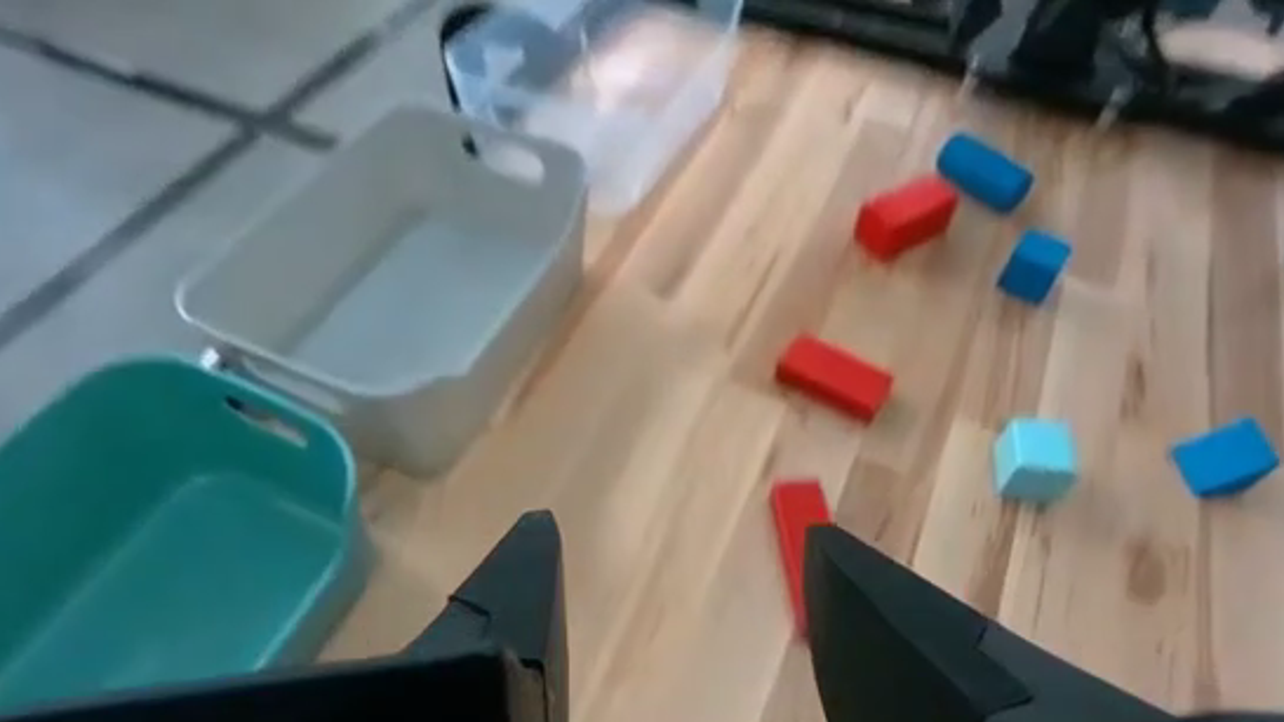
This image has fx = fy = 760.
What gripper opening do I need for the red block at column 906, row 215, in cm? Answer: 3.8 cm
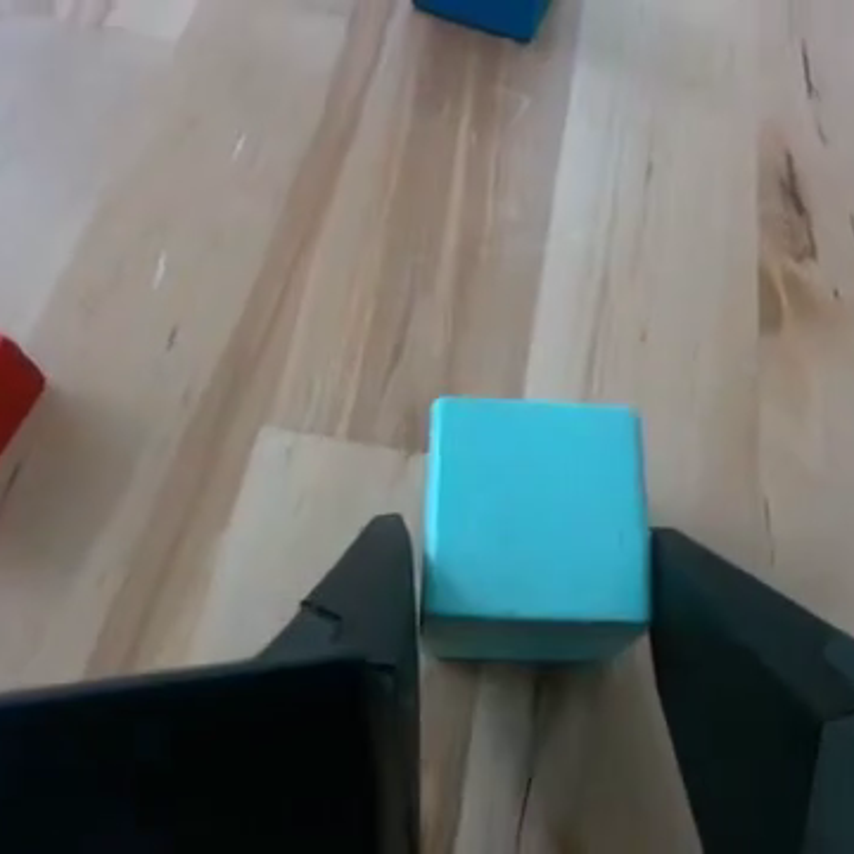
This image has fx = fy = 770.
What gripper opening do I need for the small light teal cube, in cm? Answer: 2.8 cm
